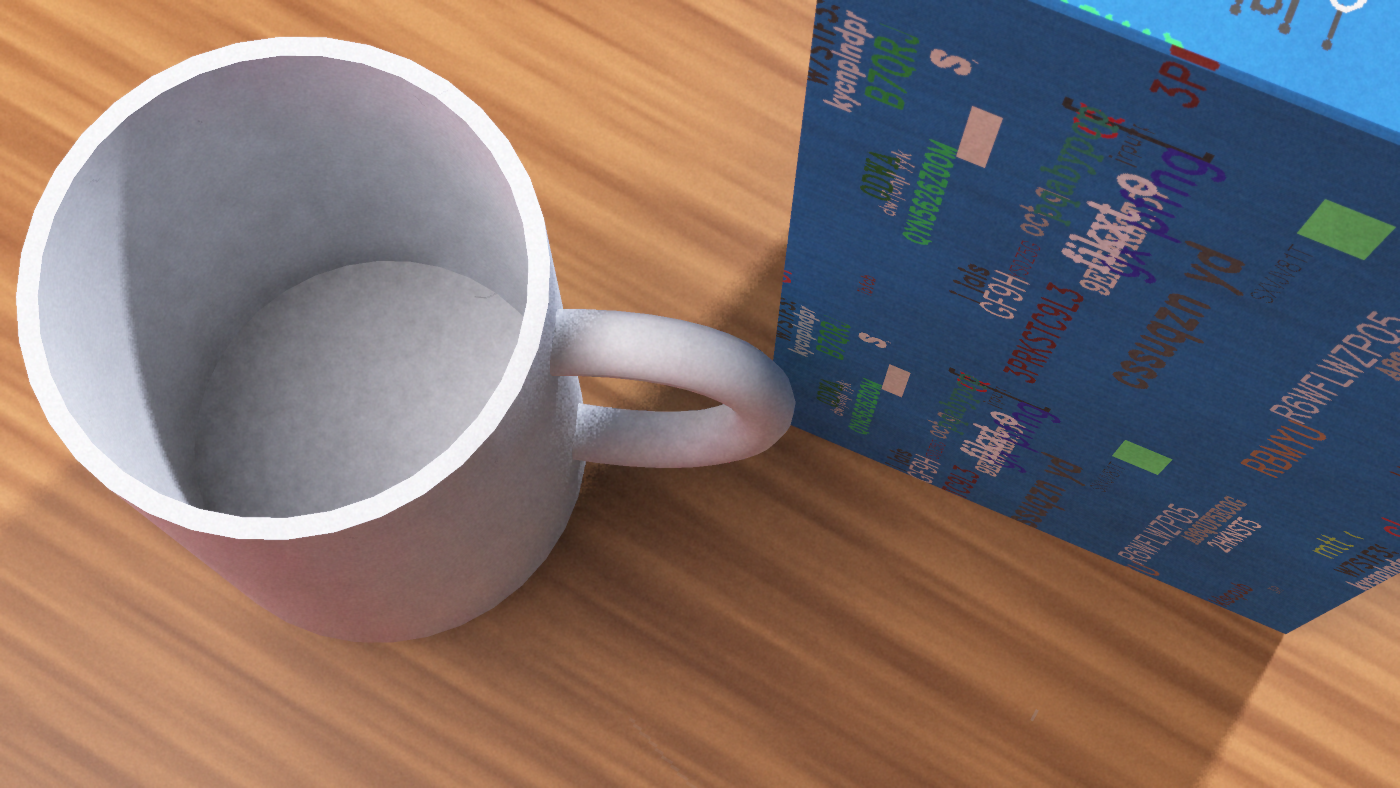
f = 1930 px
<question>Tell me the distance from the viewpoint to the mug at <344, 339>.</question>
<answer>14.2 inches</answer>
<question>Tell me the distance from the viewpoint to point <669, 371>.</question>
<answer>11.1 inches</answer>
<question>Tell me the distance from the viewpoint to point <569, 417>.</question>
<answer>12.6 inches</answer>
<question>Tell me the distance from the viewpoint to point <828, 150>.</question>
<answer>9.3 inches</answer>
